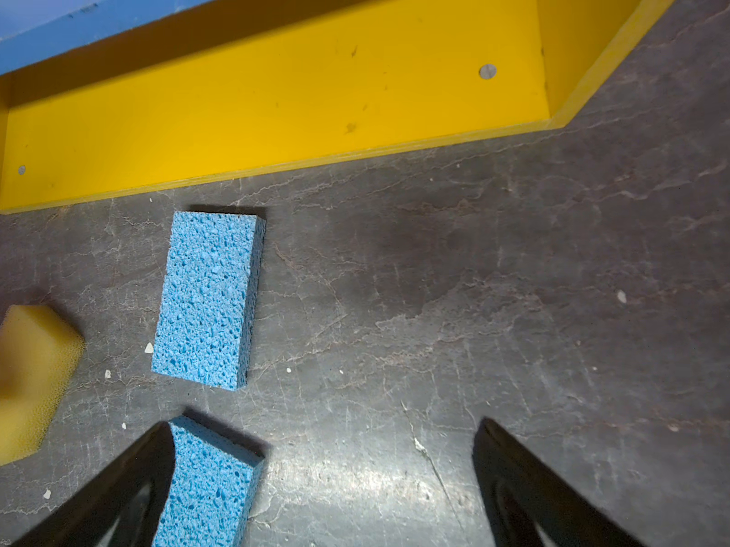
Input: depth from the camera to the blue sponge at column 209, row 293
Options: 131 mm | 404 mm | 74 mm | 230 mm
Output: 230 mm
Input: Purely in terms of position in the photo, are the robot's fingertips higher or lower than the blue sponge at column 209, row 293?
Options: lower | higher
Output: lower
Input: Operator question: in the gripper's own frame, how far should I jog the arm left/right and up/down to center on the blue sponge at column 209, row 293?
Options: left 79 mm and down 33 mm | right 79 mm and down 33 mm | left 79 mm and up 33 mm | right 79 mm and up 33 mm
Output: left 79 mm and down 33 mm
